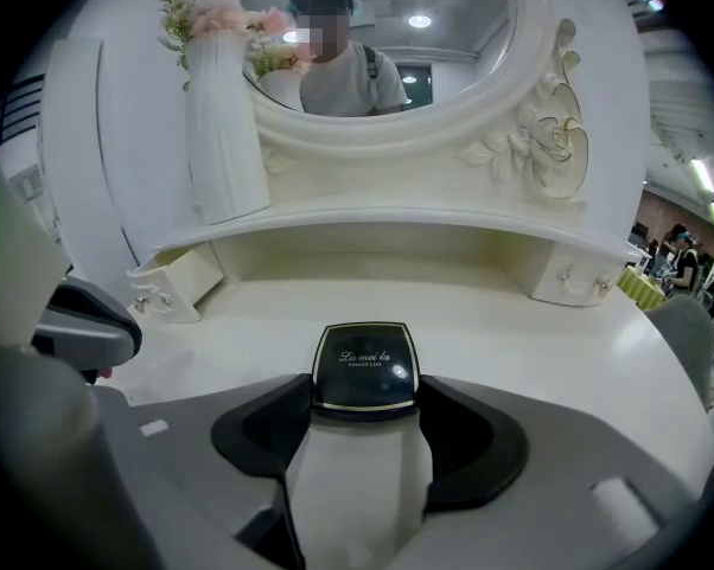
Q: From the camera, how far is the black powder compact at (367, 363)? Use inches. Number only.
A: 3.9
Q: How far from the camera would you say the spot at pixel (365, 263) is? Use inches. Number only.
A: 9.5
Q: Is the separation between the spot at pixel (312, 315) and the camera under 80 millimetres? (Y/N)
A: N
